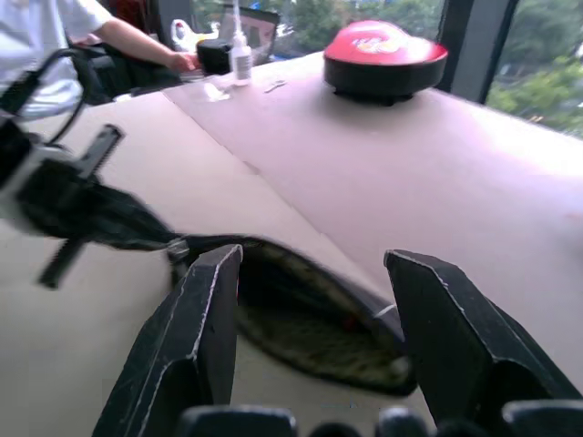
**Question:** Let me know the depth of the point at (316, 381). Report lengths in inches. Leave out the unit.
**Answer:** 8.4

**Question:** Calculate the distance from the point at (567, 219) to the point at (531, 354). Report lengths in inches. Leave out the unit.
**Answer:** 13.3

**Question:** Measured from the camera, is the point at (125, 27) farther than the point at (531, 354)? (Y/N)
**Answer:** Y

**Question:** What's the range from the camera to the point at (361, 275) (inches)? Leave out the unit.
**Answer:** 11.1

